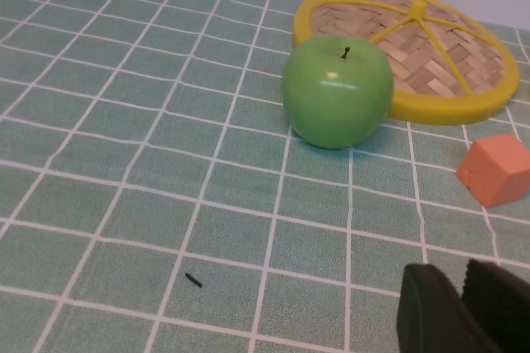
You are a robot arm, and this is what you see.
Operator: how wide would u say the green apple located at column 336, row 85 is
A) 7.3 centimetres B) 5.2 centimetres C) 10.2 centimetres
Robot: A
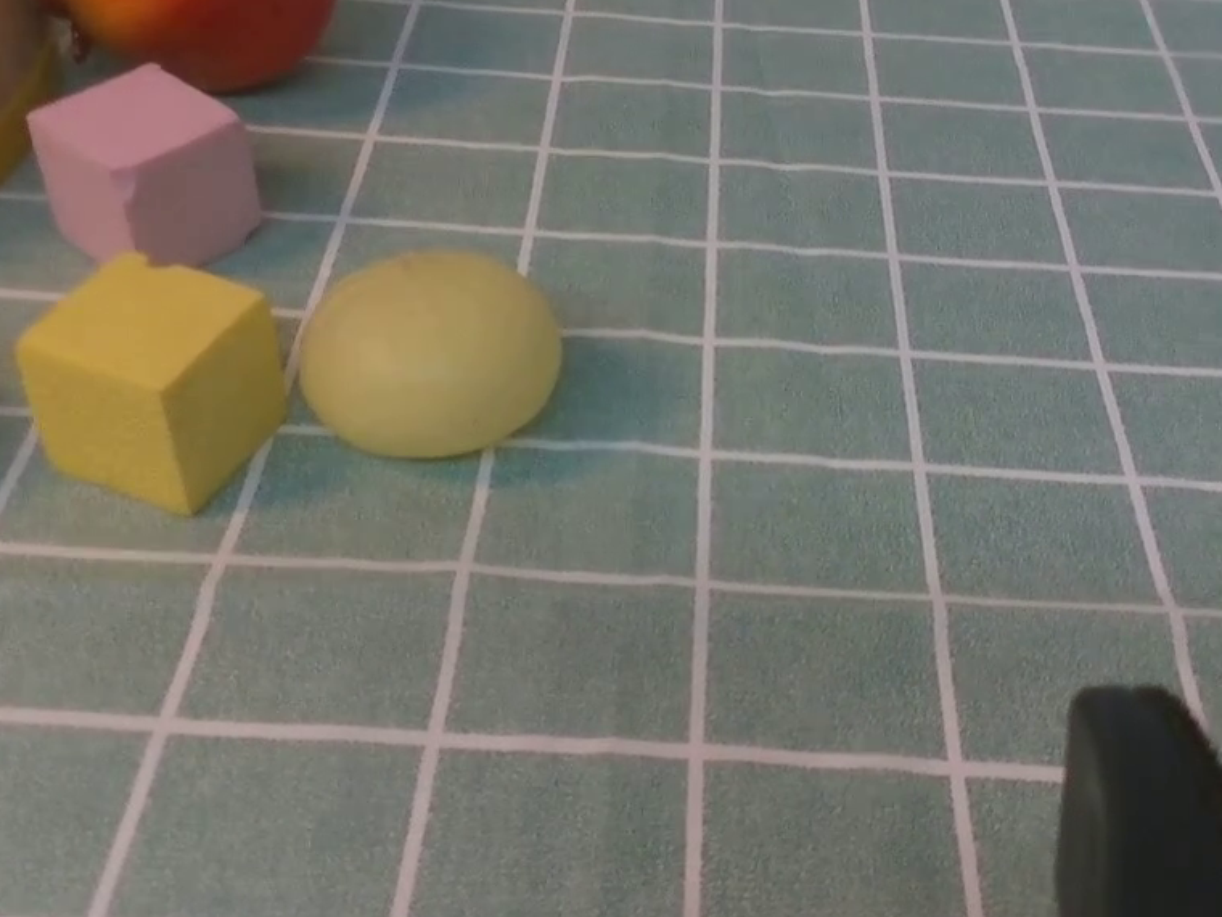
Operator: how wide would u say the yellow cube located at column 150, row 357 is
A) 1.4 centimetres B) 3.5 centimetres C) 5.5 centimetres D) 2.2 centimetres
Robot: C
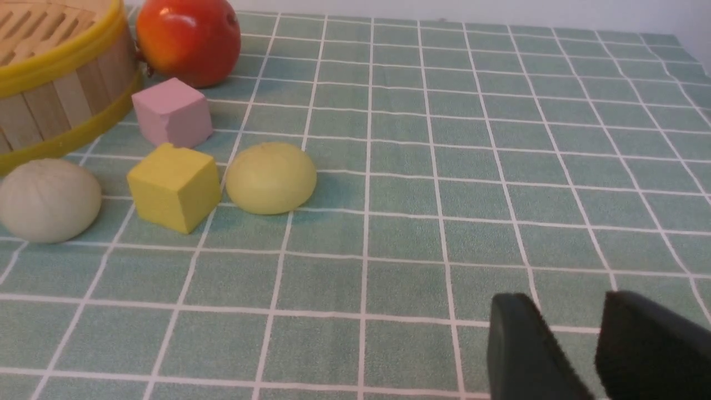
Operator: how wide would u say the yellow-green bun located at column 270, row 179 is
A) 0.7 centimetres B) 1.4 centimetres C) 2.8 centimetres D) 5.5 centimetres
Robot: D
